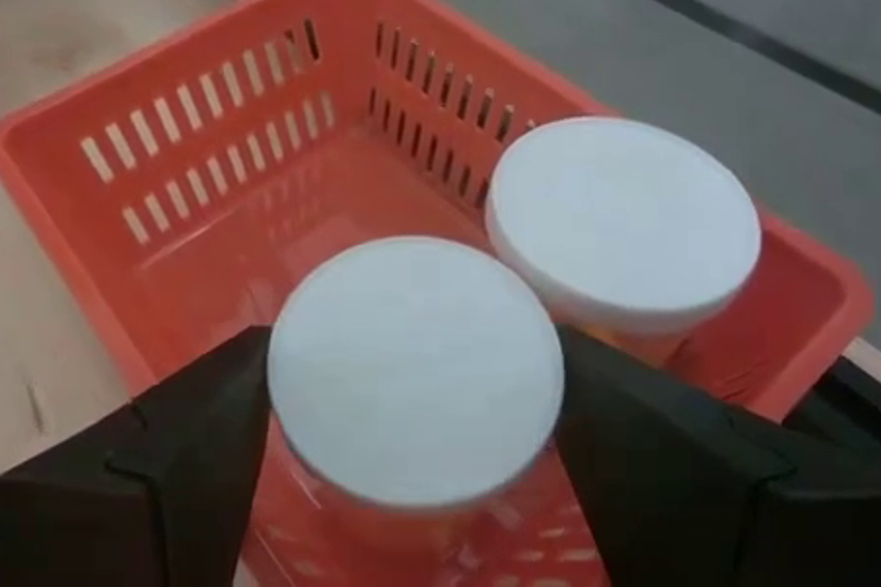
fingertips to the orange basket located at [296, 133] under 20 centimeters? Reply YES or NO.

YES

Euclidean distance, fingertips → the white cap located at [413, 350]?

approx 1.5 centimeters

